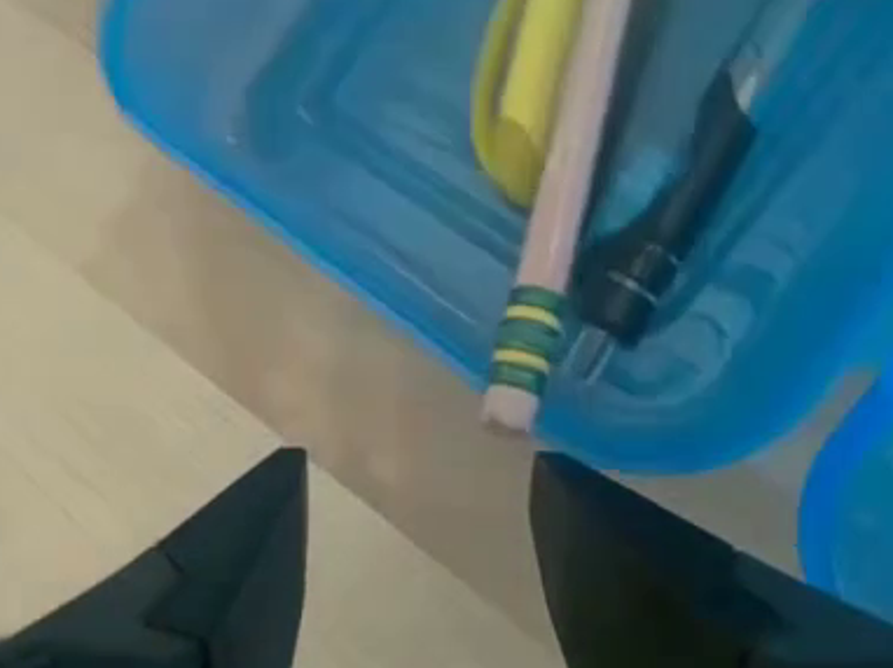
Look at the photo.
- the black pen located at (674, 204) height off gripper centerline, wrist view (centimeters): 3.6 up
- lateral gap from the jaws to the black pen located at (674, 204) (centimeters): 4.6 right
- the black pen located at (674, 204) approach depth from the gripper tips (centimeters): 3.9
